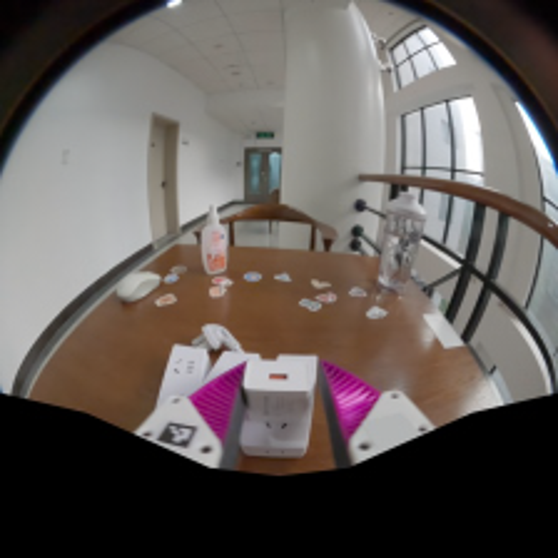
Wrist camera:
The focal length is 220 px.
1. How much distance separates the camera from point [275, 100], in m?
3.68
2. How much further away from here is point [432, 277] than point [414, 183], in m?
2.25
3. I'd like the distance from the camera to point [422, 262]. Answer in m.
3.27
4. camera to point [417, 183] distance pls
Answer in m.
0.63
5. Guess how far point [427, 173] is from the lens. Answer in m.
3.96
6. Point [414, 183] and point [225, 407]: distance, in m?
0.88
